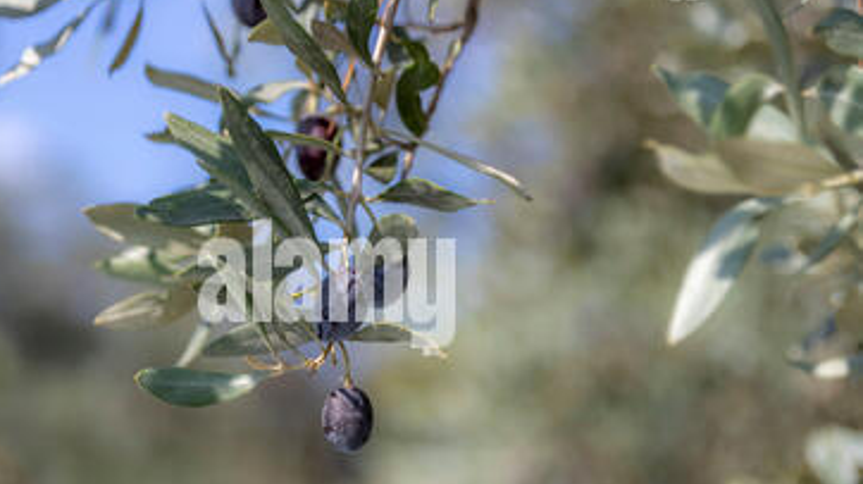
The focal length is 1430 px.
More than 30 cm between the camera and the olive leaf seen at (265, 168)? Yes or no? yes
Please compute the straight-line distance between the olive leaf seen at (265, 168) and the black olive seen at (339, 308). about 4.7 cm
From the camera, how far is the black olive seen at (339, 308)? about 41.9 cm
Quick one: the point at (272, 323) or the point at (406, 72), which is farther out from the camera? the point at (406, 72)
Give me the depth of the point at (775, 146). about 38.3 cm
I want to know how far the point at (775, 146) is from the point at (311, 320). about 14.1 cm
